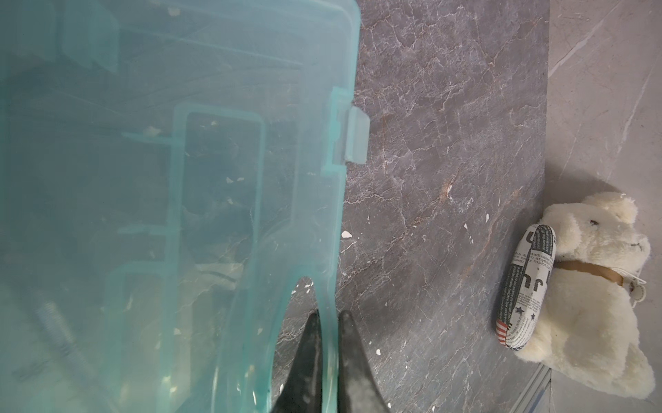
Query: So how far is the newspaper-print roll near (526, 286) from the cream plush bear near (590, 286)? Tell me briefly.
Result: Best guess: 3.6 in.
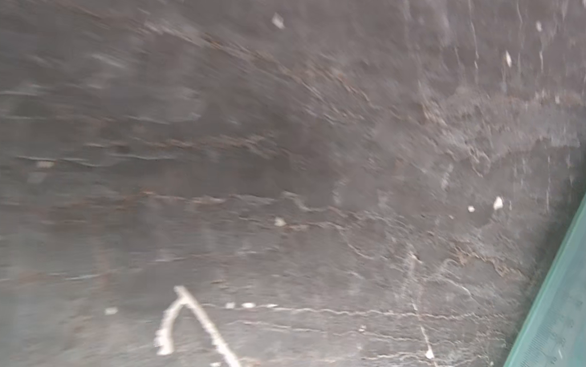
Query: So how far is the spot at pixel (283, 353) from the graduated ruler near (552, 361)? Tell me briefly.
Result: Best guess: 5.8 in.
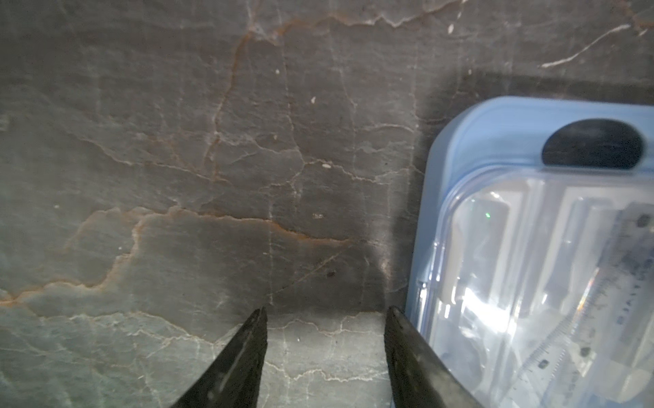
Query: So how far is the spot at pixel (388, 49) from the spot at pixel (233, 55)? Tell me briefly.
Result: Best guess: 2.1 in.
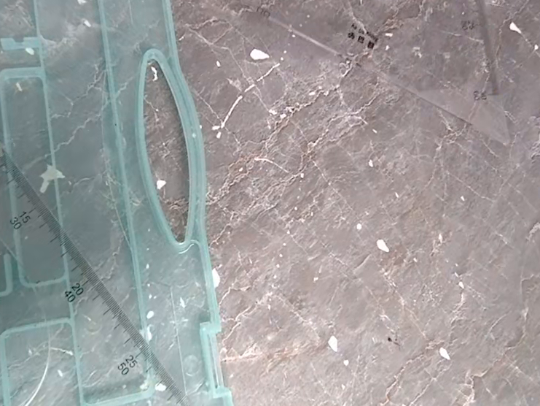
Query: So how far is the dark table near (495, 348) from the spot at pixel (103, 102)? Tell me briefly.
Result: Best guess: 8.7 in.
